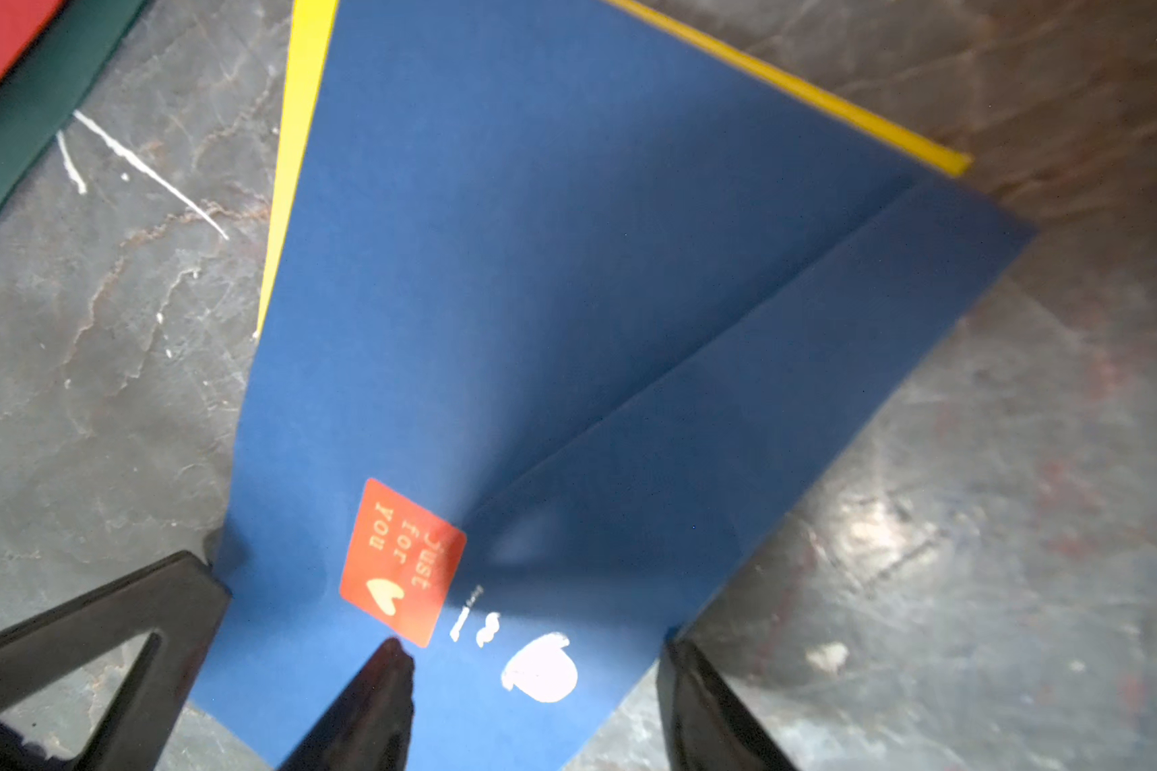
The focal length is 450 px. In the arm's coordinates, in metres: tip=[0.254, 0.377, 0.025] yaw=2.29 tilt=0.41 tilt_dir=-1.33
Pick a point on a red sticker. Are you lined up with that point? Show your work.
Red sticker: pixel (402, 562)
Where the gripper would land: (559, 631)
Offset right in the picture ≈ -0.042 m
Offset up in the picture ≈ 0.007 m
Picture right, in the arm's axes = (cos(yaw), sin(yaw)) = (cos(2.29), sin(2.29)) = (-0.659, 0.752)
Picture up, in the arm's axes = (-sin(yaw), cos(yaw)) = (-0.752, -0.659)
Move = offset right × picture right + offset up × picture up = -0.042 × (-0.659, 0.752) + 0.007 × (-0.752, -0.659) = (0.022, -0.036) m
New position = tip + move = (0.254, 0.377) + (0.022, -0.036) = (0.276, 0.341) m
Distance to move = √(0.022² + (-0.036)²) = 0.042 m
Lined up (within 0.02 m)? 0.042 ≥ 0.02, so no
